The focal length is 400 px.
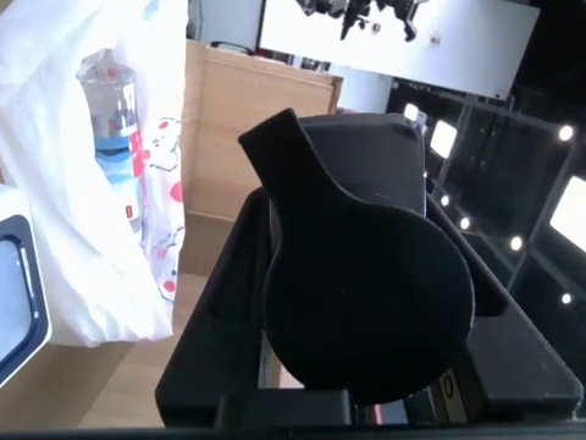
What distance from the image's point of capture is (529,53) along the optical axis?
431.8 centimetres

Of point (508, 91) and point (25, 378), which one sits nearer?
point (25, 378)

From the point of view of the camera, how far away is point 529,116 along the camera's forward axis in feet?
13.695

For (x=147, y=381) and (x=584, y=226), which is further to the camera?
(x=584, y=226)

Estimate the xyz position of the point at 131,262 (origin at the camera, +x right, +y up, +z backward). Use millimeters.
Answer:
(-140, -36, -350)

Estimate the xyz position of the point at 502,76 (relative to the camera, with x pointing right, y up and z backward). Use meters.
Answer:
(2.379, 1.630, -4.441)

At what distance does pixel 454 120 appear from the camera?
5.155m

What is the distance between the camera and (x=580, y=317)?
326.3 centimetres

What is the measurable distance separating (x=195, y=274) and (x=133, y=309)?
0.519 metres

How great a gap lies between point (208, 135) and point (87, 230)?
529 mm

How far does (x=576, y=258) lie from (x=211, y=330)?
4.143 m

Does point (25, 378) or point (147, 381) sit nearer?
point (25, 378)

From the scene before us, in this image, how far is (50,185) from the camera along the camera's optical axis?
0.270m

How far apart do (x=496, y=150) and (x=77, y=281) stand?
16.661 feet

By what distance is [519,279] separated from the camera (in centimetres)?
401.6

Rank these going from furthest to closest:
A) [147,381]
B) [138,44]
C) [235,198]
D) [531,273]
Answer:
[531,273] > [235,198] > [147,381] > [138,44]

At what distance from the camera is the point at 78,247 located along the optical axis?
0.305 metres

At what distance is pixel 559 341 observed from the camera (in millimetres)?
3427

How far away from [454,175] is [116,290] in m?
5.465

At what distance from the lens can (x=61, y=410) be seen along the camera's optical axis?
0.469 meters

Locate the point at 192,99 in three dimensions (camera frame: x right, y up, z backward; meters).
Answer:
(-0.180, 0.217, -0.720)

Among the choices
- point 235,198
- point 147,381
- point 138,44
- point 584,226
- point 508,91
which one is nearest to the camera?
point 138,44

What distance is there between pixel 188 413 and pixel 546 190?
14.828 feet
